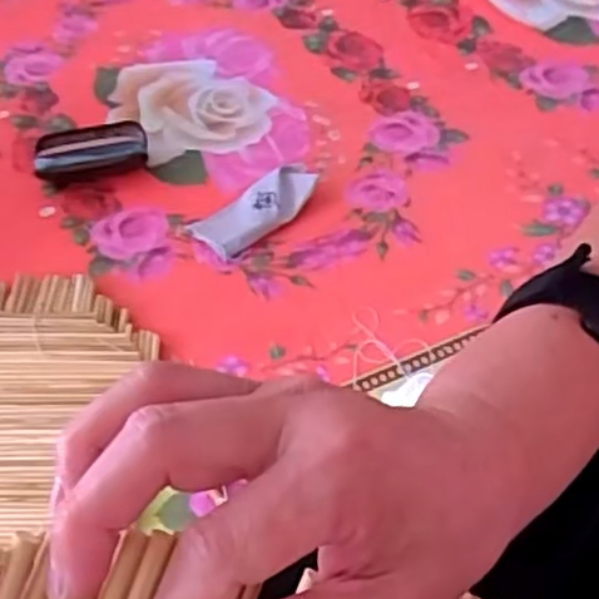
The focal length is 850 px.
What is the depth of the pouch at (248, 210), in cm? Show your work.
Opposite edges: (205, 246), (316, 173)
Actual size ≈ 17.5 cm
Size in the image = sqrt((316 - 205)^2 + (246 - 173)^2) = 133 px
Distance from the camera = focal length * actual size / size in the image = 850 * 17.5 / 133 = 111.8 cm
